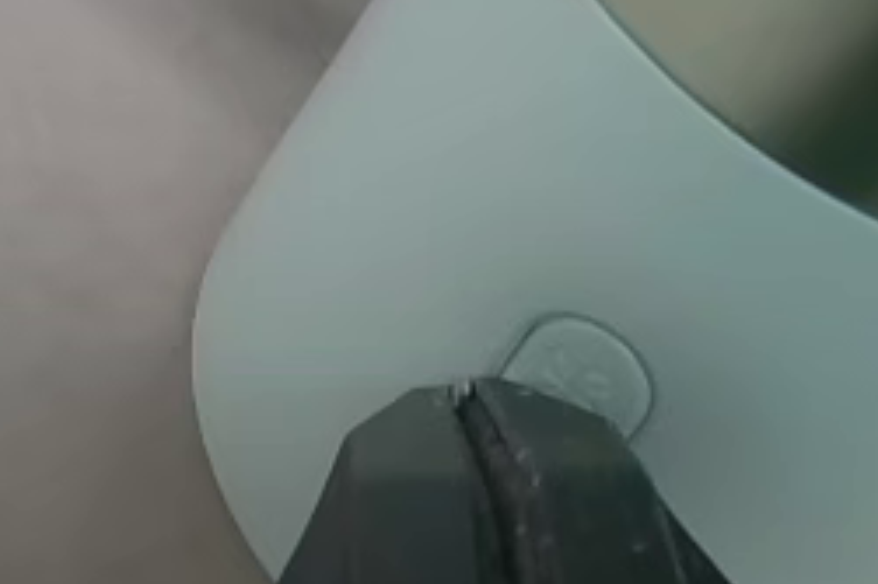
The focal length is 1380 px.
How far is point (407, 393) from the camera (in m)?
0.100
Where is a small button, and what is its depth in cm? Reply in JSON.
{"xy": [585, 358], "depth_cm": 9.8}
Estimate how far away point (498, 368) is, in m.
0.101
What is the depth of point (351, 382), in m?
0.110
